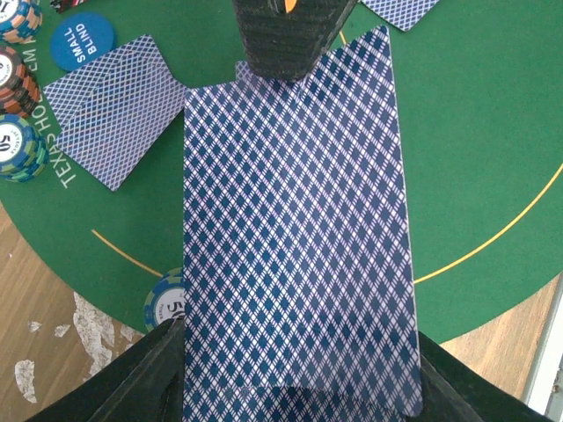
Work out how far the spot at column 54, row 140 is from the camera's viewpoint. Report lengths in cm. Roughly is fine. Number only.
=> 24
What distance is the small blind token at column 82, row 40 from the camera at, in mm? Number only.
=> 246
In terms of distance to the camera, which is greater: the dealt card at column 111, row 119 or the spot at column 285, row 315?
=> dealt card at column 111, row 119
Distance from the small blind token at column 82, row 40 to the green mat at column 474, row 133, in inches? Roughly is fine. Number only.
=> 11
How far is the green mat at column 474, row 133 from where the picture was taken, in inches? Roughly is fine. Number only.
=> 8
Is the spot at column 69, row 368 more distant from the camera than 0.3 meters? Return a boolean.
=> False
